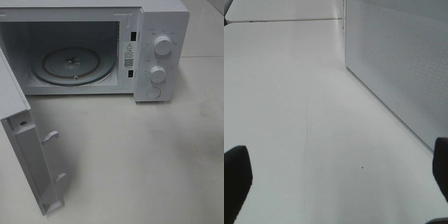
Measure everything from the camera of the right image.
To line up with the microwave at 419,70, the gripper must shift right.
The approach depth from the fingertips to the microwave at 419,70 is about 24.0 centimetres.
